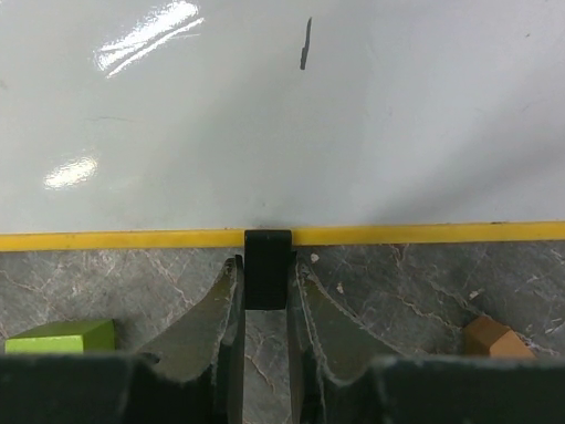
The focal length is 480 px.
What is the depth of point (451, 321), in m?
0.162
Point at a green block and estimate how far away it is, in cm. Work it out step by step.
Location: (63, 337)
Endpoints: (6, 340), (113, 335)
Apparent size = √((113 - 6)² + (340 - 335)²) = 107 px
True size ≈ 3.2 cm
Distance from the camera = focal length × true size / apparent size = 480 × 3.2 / 107 = 14.4 cm
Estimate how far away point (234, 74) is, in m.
0.148
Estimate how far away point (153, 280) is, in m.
0.167
